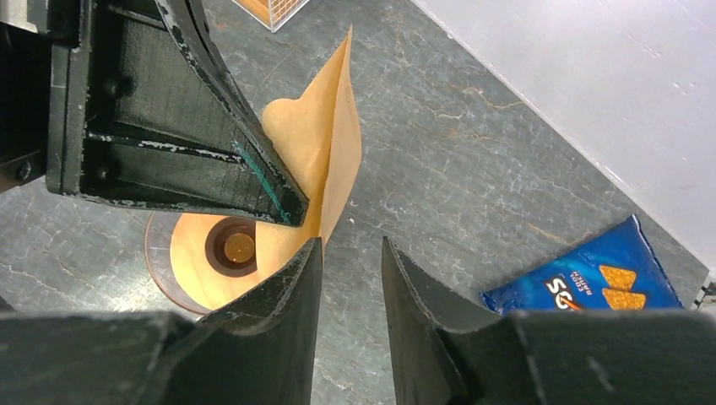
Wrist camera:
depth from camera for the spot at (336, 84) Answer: 13.6 cm.
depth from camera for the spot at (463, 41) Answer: 60.7 cm.
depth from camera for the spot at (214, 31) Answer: 53.6 cm.
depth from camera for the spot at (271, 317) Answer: 7.4 cm.
